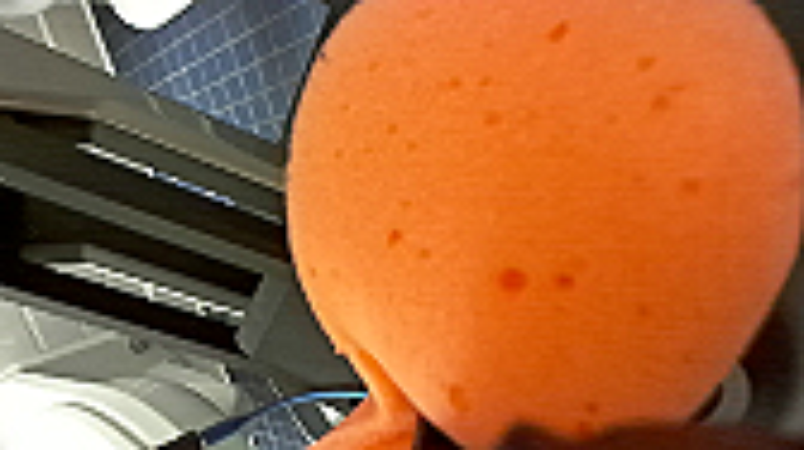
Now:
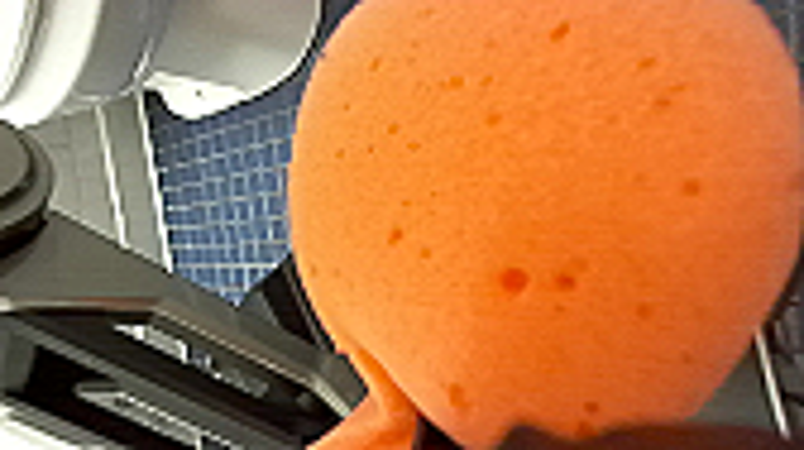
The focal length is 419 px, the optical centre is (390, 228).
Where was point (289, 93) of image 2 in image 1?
out of view
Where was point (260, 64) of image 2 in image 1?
out of view
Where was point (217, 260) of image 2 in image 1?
hidden
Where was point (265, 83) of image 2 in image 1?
out of view
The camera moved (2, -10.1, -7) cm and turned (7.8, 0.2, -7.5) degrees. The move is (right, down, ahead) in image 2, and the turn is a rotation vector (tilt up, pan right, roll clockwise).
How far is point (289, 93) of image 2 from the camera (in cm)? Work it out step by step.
Match in image 1: out of view, so can't triangulate
Depth by eye ≈ 83.5 cm
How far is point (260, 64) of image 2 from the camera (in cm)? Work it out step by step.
Match in image 1: out of view, so can't triangulate
Depth by eye ≈ 77.8 cm
